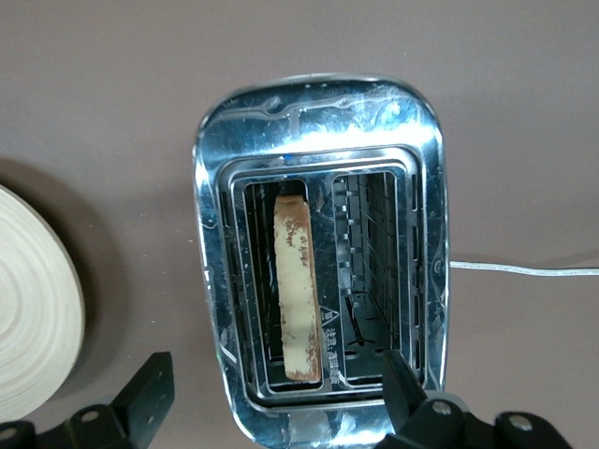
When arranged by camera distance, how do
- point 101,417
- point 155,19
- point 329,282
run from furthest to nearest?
point 155,19
point 329,282
point 101,417

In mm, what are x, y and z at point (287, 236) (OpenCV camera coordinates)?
(-7, 5, 183)

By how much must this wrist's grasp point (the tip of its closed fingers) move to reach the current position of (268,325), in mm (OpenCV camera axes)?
(-12, 7, 79)

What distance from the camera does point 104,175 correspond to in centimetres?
38.8

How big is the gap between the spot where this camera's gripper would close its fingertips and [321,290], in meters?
0.067

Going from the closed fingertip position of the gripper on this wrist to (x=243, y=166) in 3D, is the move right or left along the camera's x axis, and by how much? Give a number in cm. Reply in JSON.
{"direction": "left", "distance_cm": 2.2}

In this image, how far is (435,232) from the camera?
0.220m

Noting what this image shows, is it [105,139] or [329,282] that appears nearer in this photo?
[329,282]

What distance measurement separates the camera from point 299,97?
0.200 metres

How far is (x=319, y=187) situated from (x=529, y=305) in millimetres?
350

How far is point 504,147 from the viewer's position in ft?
1.253

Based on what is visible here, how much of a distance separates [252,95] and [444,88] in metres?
0.251

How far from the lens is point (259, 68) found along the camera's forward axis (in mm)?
365

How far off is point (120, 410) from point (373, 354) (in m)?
0.195

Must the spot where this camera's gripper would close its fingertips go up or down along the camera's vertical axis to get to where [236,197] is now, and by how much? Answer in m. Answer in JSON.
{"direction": "up", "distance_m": 0.076}

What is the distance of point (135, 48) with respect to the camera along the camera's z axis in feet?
1.184

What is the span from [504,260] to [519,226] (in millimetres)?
41

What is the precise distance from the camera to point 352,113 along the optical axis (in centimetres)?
20.0

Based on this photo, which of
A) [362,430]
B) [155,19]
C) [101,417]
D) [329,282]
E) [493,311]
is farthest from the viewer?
[493,311]

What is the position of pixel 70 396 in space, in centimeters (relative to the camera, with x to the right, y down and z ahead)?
(-28.7, 21.1, 44.5)

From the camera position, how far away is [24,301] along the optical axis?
399mm

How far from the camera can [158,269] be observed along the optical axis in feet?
1.345

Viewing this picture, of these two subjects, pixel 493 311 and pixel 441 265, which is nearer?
pixel 441 265

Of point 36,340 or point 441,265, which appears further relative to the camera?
point 36,340

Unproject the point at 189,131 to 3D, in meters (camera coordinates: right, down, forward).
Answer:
(-0.117, -0.099, 0.378)

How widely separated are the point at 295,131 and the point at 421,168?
7.6cm

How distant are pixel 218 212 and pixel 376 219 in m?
0.125
